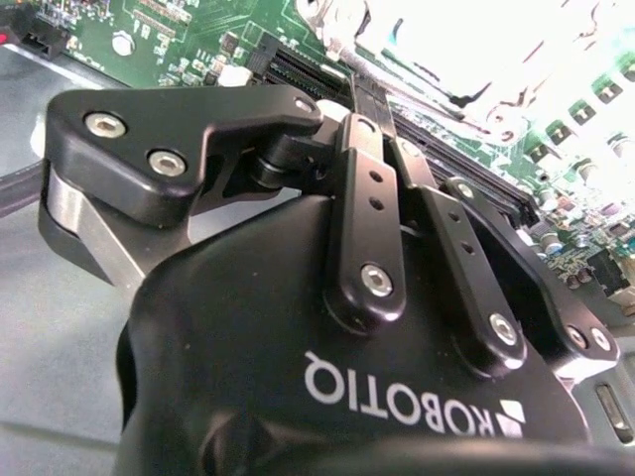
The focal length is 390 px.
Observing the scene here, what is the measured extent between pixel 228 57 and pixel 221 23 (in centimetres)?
1.1

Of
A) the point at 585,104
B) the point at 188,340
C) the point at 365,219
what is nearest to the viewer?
the point at 188,340

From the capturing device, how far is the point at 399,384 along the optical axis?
0.071m

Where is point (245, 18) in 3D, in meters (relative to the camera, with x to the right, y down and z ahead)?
(-0.023, -0.070, 0.128)

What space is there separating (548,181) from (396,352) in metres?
0.138

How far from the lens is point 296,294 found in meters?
0.075

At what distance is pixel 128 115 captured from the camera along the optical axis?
8.6 cm

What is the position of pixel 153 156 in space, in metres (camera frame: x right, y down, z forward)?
(-0.034, -0.016, 0.082)

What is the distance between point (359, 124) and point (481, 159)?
0.216ft

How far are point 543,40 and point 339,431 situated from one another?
0.452 feet

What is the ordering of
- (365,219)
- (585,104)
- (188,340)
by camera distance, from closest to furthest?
(188,340), (365,219), (585,104)

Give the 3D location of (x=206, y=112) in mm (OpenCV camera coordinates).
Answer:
(-28, -30, 99)

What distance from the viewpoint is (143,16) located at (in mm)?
128

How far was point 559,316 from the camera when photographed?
0.101m

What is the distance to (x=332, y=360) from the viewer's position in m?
0.069

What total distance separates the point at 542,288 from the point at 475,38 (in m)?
0.083

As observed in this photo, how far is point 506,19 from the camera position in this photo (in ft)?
0.408

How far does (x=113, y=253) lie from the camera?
0.082 m

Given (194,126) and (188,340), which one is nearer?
(188,340)

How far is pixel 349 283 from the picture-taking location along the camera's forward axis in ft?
0.244

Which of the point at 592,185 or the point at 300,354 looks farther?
the point at 592,185

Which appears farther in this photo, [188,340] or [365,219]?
[365,219]

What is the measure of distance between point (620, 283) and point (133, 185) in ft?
0.732
